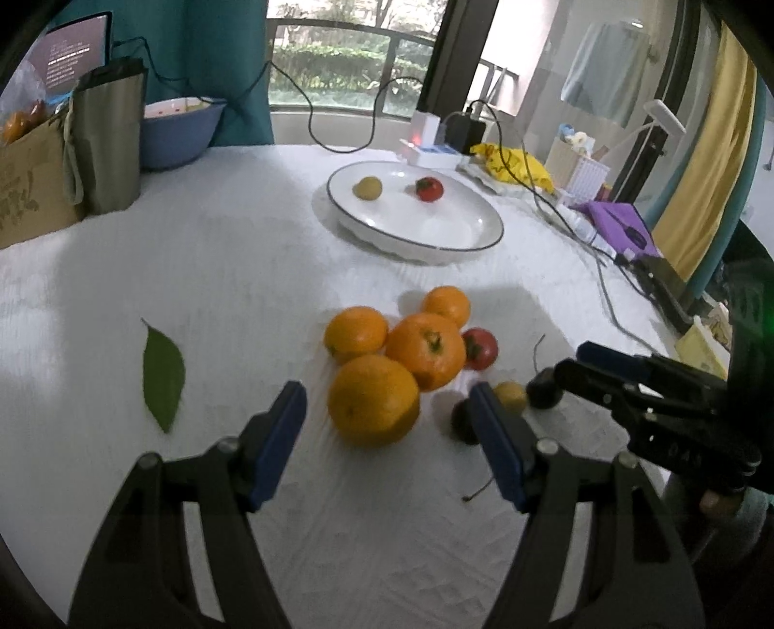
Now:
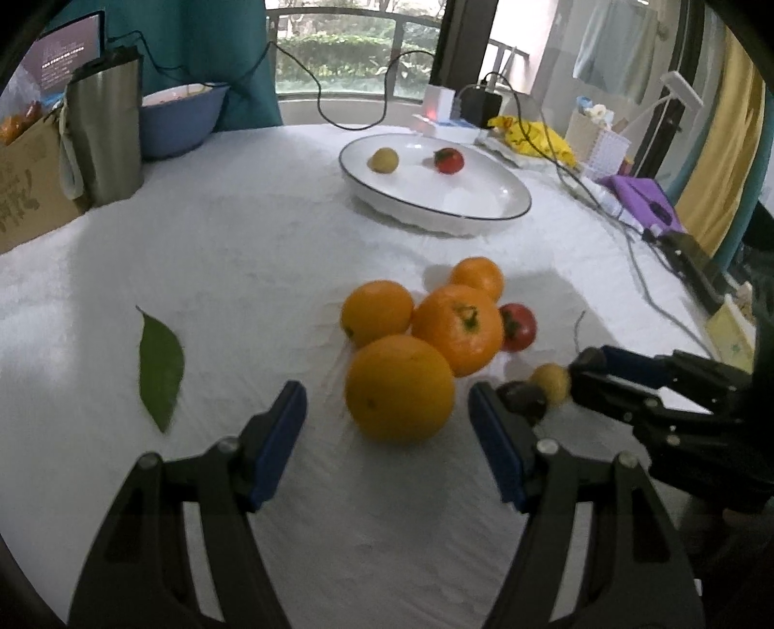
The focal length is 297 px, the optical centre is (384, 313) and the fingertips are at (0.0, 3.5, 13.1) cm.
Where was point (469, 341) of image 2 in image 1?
[434, 361]
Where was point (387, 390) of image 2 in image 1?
[364, 401]
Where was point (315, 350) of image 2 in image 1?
[303, 364]
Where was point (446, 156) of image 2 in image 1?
[427, 185]
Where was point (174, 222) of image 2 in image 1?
[173, 238]
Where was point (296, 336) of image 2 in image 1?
[286, 352]
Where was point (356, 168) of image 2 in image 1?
[342, 195]
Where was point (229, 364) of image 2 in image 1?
[227, 375]
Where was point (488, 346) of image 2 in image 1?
[451, 366]
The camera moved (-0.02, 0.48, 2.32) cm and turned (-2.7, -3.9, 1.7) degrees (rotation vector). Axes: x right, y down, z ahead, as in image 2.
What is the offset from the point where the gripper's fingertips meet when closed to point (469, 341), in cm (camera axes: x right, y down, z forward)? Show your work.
In image 1: (434, 361)
Lens distortion: too large to triangulate
Depth by eye ~ 12.2 cm
Right of the camera = (x - centre x) * depth / focal length = (469 - 384) * 12.2 / 297 = 3.5 cm
Down from the camera = (y - centre y) * depth / focal length = (341 - 313) * 12.2 / 297 = 1.2 cm
Offset = (right, down, depth) - fingertips = (3.5, 1.2, 12.2) - (0.0, 3.5, 13.1) = (3.5, -2.3, -0.9) cm
Between the fingers? no
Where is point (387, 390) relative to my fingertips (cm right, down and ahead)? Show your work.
In image 1: (364, 401)
Lens distortion: small
Without the rotation = (364, 401) rotated by (2.7, 3.9, -1.7) degrees = (387, 386)
Shift in y = 386 - 390 = -4 px, too small to triangulate
Depth by eye ~ 9.6 cm
Right of the camera = (x - centre x) * depth / focal length = (387 - 384) * 9.6 / 297 = 0.1 cm
Down from the camera = (y - centre y) * depth / focal length = (390 - 313) * 9.6 / 297 = 2.5 cm
Offset = (right, down, depth) - fingertips = (0.1, 2.5, 9.6) - (0.0, 3.5, 13.1) = (0.1, -1.0, -3.5) cm
Between the fingers? maybe
